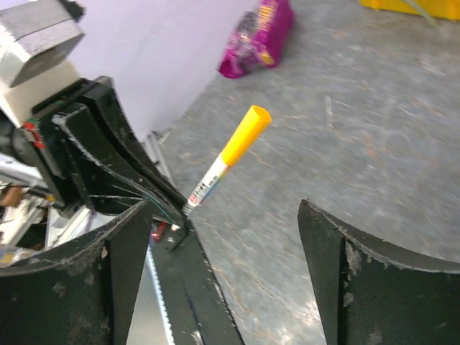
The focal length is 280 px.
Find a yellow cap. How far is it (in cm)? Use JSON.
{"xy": [256, 118], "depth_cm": 14.4}
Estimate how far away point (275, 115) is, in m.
0.518
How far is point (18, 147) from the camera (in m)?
0.214
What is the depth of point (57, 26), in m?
0.151
